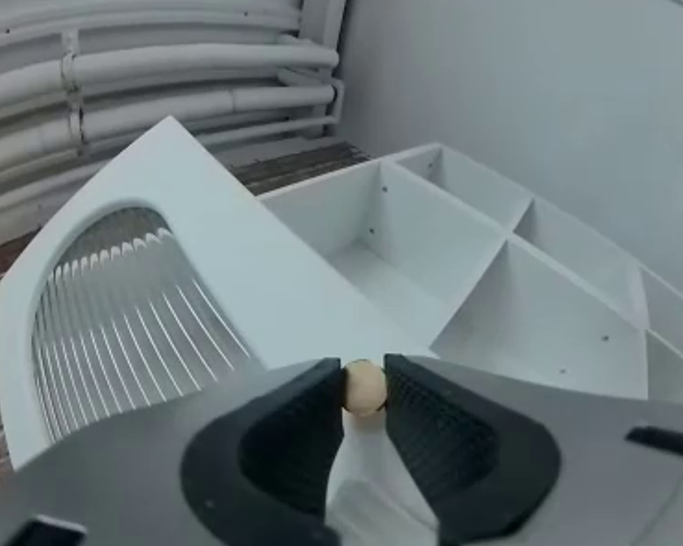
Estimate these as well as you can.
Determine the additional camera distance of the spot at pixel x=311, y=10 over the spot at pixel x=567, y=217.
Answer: about 36.8 cm
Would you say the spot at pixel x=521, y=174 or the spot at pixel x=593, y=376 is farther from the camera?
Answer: the spot at pixel x=521, y=174
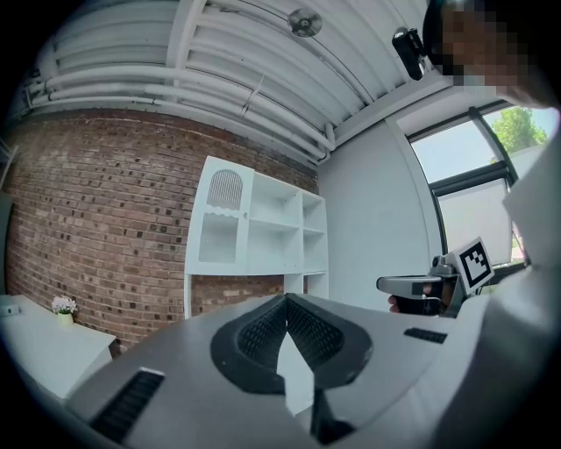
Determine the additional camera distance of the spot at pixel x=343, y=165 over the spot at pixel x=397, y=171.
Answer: about 49.7 cm
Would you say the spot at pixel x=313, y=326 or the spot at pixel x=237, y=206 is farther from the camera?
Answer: the spot at pixel x=237, y=206
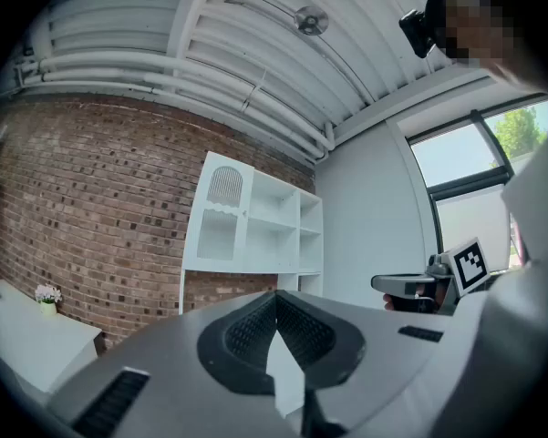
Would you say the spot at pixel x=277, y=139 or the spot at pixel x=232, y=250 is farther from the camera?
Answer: the spot at pixel x=277, y=139
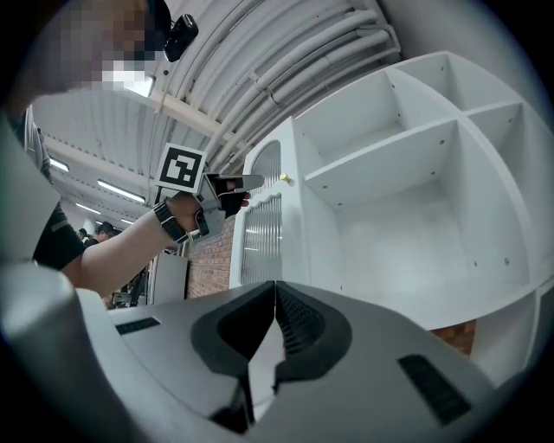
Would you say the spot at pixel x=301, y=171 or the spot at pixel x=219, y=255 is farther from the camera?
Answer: the spot at pixel x=219, y=255
